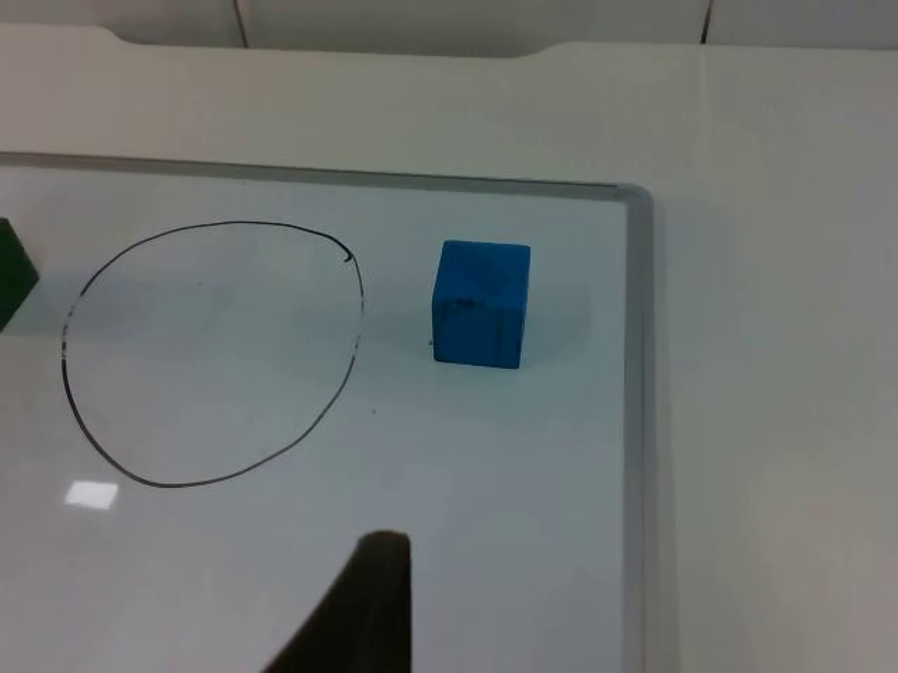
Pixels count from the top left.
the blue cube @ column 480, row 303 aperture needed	0.05 meters
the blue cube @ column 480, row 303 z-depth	0.44 meters
